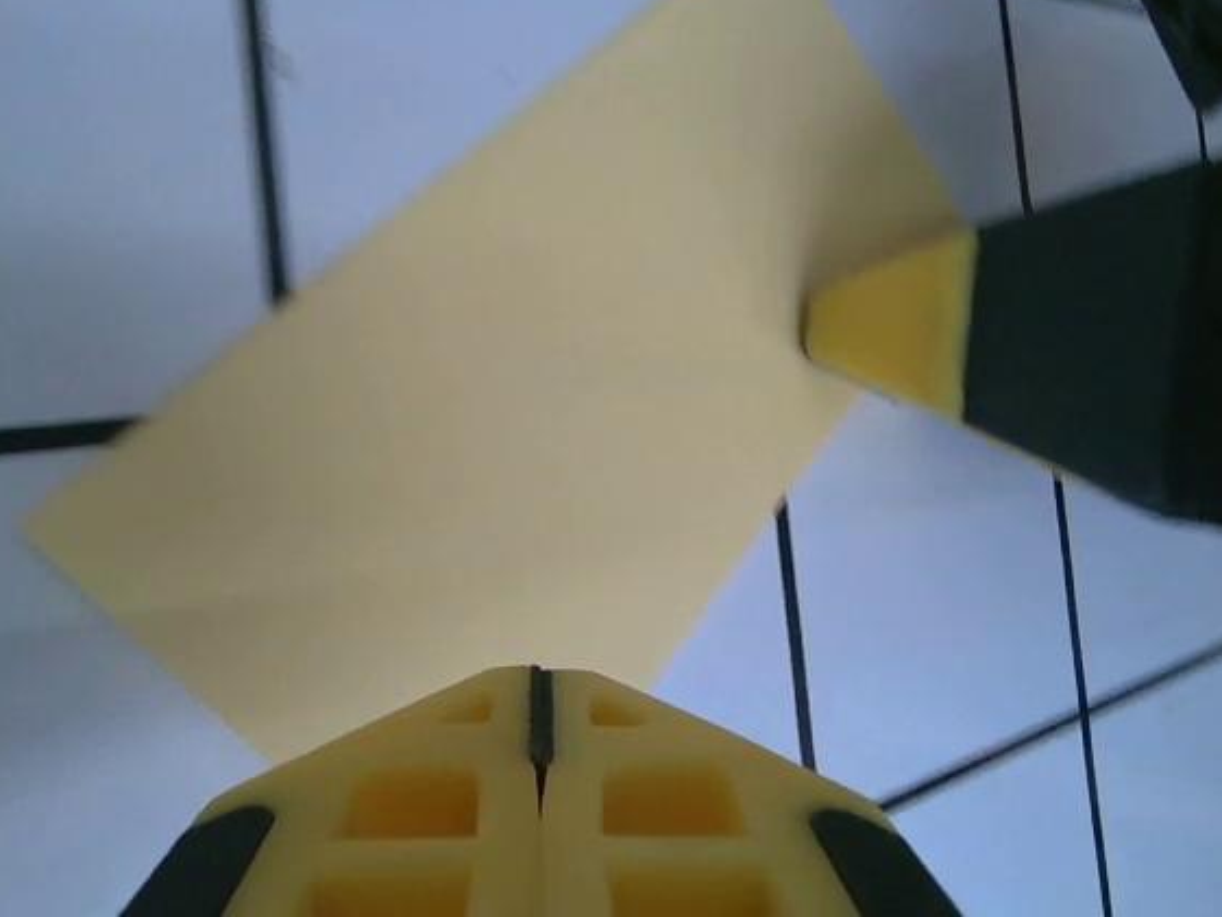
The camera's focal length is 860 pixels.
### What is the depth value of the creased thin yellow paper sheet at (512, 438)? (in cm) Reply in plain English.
From where the picture was taken, the creased thin yellow paper sheet at (512, 438) is about 15.3 cm away.

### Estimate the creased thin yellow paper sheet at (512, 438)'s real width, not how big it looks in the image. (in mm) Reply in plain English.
A gripper closing on the creased thin yellow paper sheet at (512, 438) needs an opening of about 95 mm.

